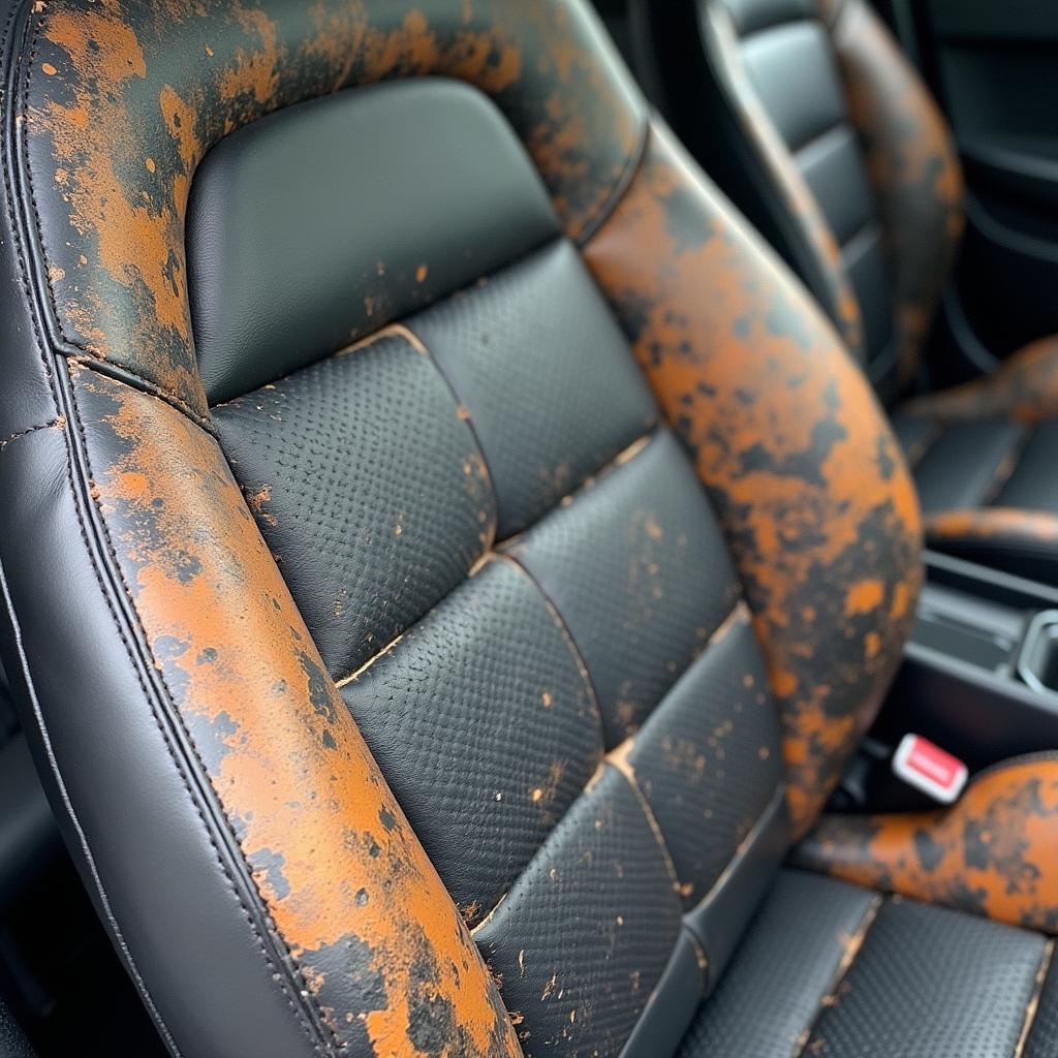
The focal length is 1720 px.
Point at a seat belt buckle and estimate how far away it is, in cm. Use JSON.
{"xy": [929, 768], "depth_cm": 100.9}
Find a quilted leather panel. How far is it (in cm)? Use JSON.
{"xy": [481, 729], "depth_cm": 76.5}
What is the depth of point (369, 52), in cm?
78.3
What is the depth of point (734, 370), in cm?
93.2
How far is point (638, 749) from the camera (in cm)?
86.2
